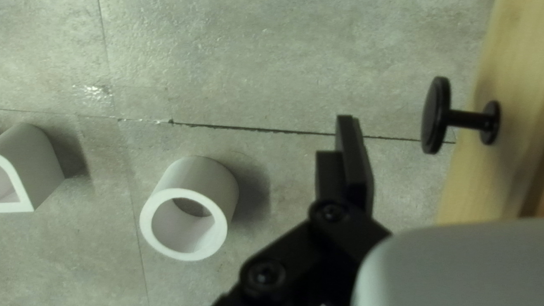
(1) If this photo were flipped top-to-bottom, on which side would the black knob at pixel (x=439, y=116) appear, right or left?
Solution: Right
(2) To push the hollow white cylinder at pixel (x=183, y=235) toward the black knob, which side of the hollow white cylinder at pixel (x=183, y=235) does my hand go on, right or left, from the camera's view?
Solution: Left
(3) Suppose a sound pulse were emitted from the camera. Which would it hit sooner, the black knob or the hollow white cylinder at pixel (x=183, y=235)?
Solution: The black knob
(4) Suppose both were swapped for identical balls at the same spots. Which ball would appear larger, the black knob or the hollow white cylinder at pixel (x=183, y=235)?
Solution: The black knob
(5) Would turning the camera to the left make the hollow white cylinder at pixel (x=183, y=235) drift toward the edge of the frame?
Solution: No
